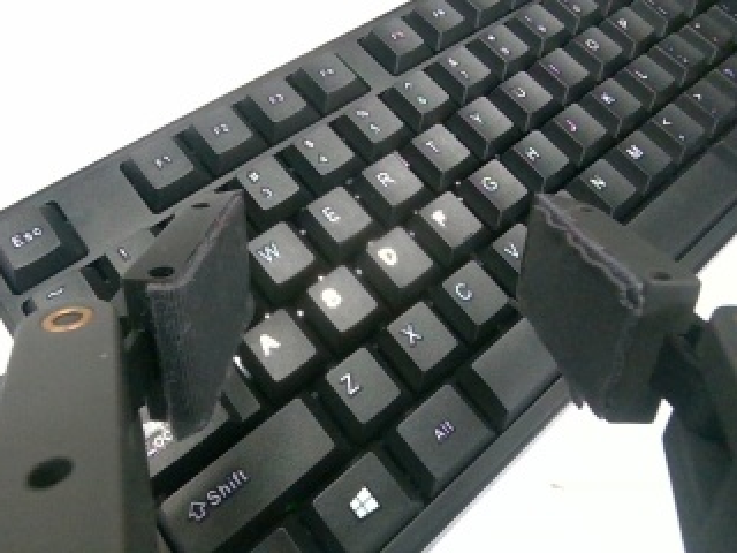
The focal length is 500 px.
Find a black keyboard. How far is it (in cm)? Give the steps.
Position in the image: (648, 107)
Edge pixels: (345, 37), (545, 422)
Size in pixels = √((545 - 345)² + (422 - 37)²) = 434 px
Physical size ≈ 13.0 cm
Distance = focal length · physical size / size in pixels = 500 · 13.0 / 434 = 15.0 cm
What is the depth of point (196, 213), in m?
0.091
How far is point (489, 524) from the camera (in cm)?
12.2
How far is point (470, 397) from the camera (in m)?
0.120
